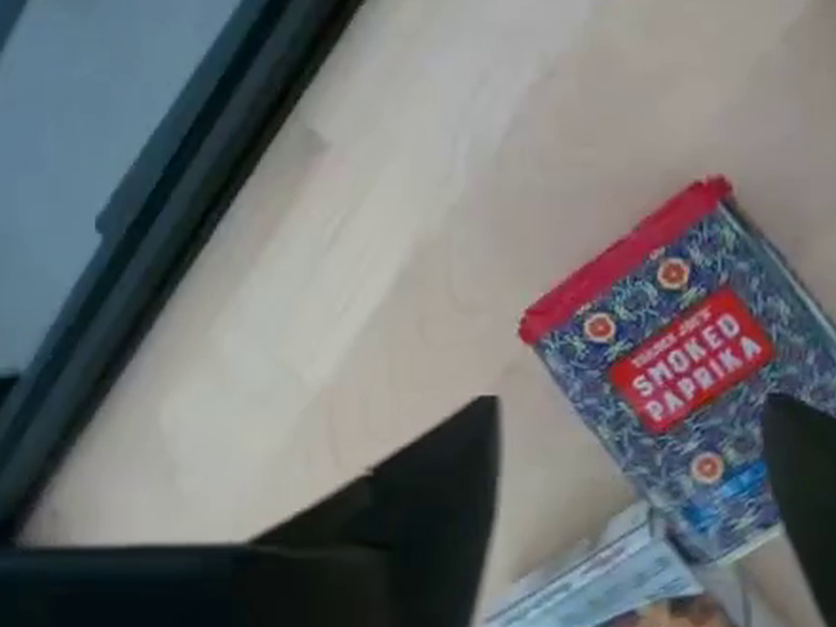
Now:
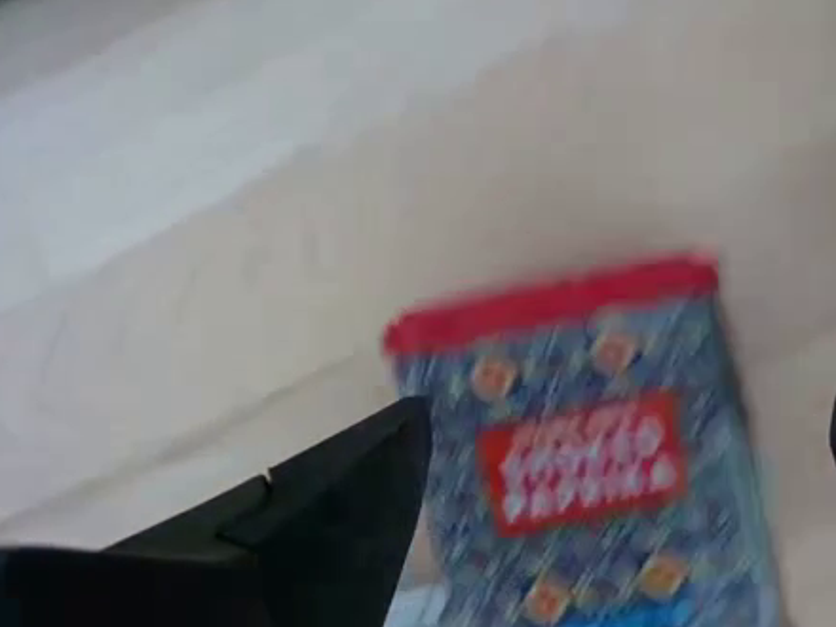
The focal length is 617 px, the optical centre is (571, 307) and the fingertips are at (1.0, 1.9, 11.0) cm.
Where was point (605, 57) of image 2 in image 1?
[592, 64]
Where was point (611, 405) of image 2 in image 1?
[690, 310]
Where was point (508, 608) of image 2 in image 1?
[683, 479]
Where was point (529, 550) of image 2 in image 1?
[679, 434]
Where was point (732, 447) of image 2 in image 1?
[796, 305]
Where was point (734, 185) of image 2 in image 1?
[730, 103]
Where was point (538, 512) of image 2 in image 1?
[674, 405]
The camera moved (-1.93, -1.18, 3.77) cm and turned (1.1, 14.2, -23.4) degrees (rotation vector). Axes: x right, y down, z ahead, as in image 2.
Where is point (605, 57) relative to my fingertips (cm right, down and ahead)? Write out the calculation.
Same point in image 1: (592, 64)
Lens distortion: small
Without the rotation = (592, 64) rotated by (-1.1, -14.2, 23.4) degrees = (535, 74)
Shift in x = 535 - 605 = -70 px
Pixels from centre = 535 - 571 = -36 px
Depth = (focal length × move right - pixels from centre × move ahead) / shift = (617 × (-1.93) - (-36) × 3.77) / (-70) = (-1190.81 - (-135.72)) / (-70) = -1055.09 / (-70) = 15.1 cm
Right of the camera = (x - centre x) × depth / focal length = (605 - 571) × 15.1 / 617 = 0.8 cm
Down from the camera = (y - centre y) × depth / focal length = (57 - 307) × 15.1 / 617 = -6.1 cm
Offset = (right, down, depth) - fingertips = (0.8, -6.1, 15.1) - (1.0, 1.9, 11.0) = (-0.2, -8.0, 4.1) cm
Between the fingers? no
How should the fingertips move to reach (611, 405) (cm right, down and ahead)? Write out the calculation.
Same point in image 1: (690, 310)
Lens distortion: small
Without the rotation = (690, 310) rotated by (-1.1, -14.2, 23.4) degrees = (527, 337)
Shift in x = 527 - 611 = -84 px
Pixels from centre = 527 - 571 = -44 px
Depth = (focal length × move right - pixels from centre × move ahead) / shift = (617 × (-1.93) - (-44) × 3.77) / (-84) = (-1190.81 - (-165.88)) / (-84) = -1024.93 / (-84) = 12.2 cm
Right of the camera = (x - centre x) × depth / focal length = (611 - 571) × 12.2 / 617 = 0.8 cm
Down from the camera = (y - centre y) × depth / focal length = (405 - 307) × 12.2 / 617 = 1.9 cm
Offset = (right, down, depth) - fingertips = (0.8, 1.9, 12.2) - (1.0, 1.9, 11.0) = (-0.2, 0.0, 1.2) cm
Between the fingers? maybe
